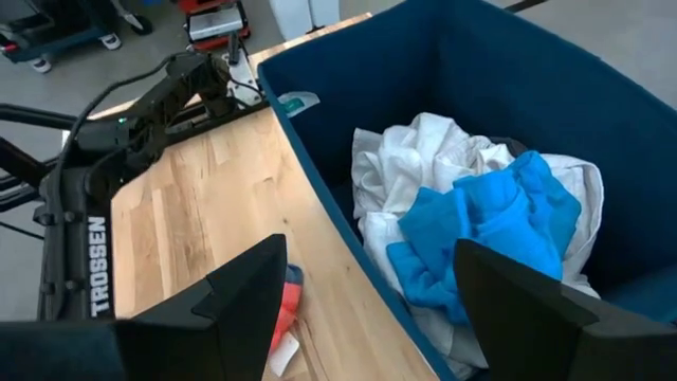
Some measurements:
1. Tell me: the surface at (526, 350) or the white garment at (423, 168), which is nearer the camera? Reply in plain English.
Measured from the camera, the closer of the surface at (526, 350) and the white garment at (423, 168) is the surface at (526, 350).
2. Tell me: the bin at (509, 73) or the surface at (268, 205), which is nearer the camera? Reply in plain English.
Measured from the camera, the closer of the bin at (509, 73) and the surface at (268, 205) is the bin at (509, 73).
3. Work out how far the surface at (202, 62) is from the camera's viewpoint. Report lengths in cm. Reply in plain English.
In camera coordinates, the surface at (202, 62) has a depth of 58.5 centimetres.
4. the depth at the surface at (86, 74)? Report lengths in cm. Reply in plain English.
Measured from the camera, the surface at (86, 74) is 214.7 centimetres away.
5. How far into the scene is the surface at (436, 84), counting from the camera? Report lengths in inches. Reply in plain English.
The z-distance from the camera to the surface at (436, 84) is 19.8 inches.
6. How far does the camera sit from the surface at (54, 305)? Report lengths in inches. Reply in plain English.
From the lens, the surface at (54, 305) is about 12.2 inches away.
